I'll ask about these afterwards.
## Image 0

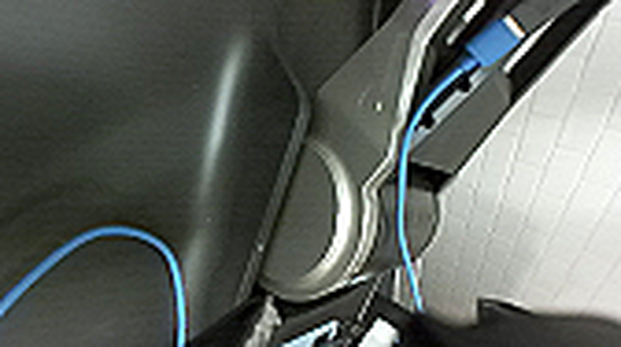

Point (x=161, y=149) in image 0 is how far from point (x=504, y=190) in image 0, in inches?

42.1in

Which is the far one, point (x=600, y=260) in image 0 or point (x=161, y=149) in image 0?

point (x=600, y=260) in image 0

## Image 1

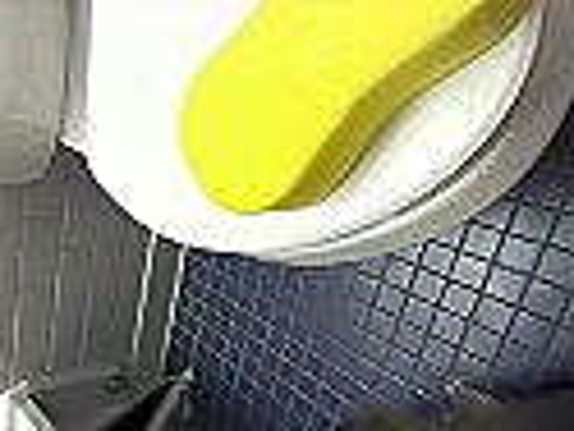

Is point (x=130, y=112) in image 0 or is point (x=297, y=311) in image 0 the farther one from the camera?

point (x=297, y=311) in image 0

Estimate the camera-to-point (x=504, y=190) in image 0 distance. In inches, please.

39.7in

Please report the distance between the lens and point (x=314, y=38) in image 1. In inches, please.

10.2in

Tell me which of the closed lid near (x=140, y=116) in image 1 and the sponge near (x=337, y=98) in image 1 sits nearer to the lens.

the sponge

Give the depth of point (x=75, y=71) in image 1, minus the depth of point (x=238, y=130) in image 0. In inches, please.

10.9in

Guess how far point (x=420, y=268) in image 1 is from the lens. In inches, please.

28.7in

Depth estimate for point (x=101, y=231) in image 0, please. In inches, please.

6.5in

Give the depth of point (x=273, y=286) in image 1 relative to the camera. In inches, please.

36.3in

